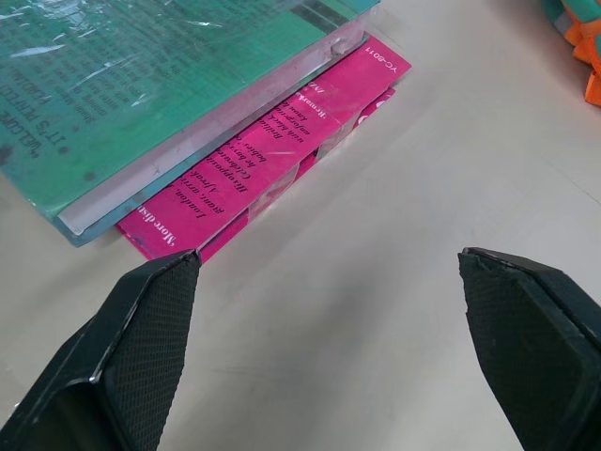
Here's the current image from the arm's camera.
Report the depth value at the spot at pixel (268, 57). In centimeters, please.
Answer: Approx. 20.2 cm.
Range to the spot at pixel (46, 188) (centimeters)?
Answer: Approx. 14.4 cm.
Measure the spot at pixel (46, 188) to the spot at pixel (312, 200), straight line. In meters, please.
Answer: Approx. 0.130 m.
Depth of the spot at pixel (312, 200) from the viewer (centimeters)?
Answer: Approx. 21.7 cm.
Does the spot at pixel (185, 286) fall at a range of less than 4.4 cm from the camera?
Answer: No.
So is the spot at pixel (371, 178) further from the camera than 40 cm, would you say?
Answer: No.
